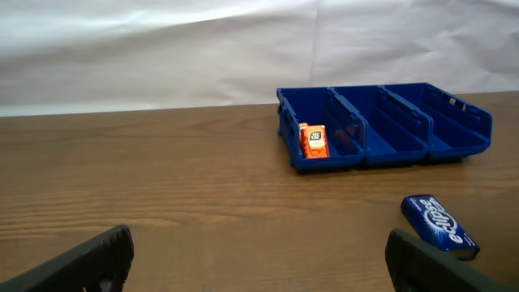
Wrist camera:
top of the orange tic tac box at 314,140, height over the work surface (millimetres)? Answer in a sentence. Measured up from the work surface, the highest point of the orange tic tac box at 314,140 is at 55 mm.
